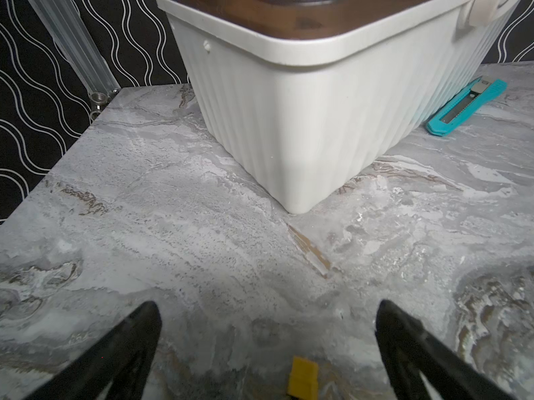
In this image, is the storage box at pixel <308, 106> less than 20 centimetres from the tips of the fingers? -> Yep.
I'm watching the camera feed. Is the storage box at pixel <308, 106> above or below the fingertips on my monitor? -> Above.
